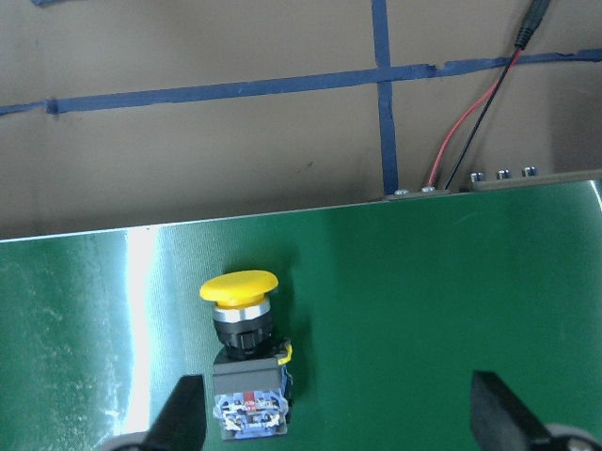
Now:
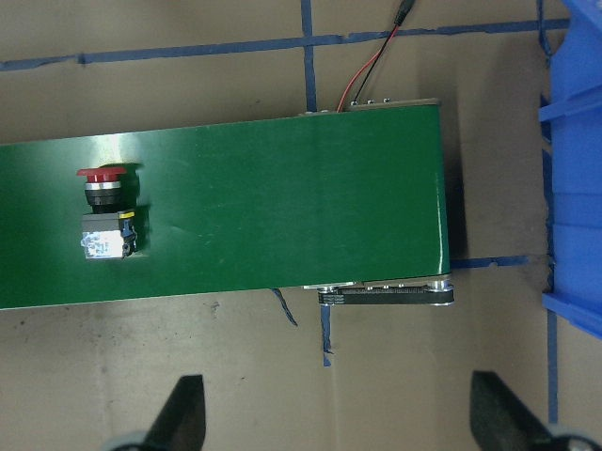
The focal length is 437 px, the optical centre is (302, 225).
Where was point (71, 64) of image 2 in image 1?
[39, 115]
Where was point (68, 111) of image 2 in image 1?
[33, 182]
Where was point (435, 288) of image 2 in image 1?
out of view
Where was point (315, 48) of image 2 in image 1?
[394, 84]
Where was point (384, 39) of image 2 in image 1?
[499, 70]
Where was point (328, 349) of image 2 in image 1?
out of view
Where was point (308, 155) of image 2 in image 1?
[406, 263]
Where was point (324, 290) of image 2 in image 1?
out of view
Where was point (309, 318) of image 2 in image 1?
out of view
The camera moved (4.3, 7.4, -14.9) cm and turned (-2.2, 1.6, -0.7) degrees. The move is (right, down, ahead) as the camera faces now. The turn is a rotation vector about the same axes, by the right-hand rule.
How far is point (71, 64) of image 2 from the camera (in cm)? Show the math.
Same point in image 1: (39, 115)
Lens distortion: small
With the camera's turn undone = (39, 115) rotated by (2.2, -1.6, 0.7) degrees = (21, 91)
Shift in x = 21 − 71 = -50 px
Pixels from centre = 21 − 302 = -281 px
Depth = (focal length × move right − pixels from centre × move ahead) / shift = (437 × 4.3 − (-281) × (-14.9)) / (-50) = (1879.1 − 4186.9) / (-50) = -2307.8 / (-50) = 46.2 cm
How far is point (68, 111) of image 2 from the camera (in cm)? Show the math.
Same point in image 1: (33, 182)
Lens distortion: small
With the camera's turn undone = (33, 182) rotated by (2.2, -1.6, 0.7) degrees = (15, 161)
Shift in x = 15 − 68 = -53 px
Pixels from centre = 15 − 302 = -287 px
Depth = (focal length × move right − pixels from centre × move ahead) / shift = (437 × 4.3 − (-287) × (-14.9)) / (-53) = (1879.1 − 4276.3) / (-53) = -2397.2 / (-53) = 45.2 cm
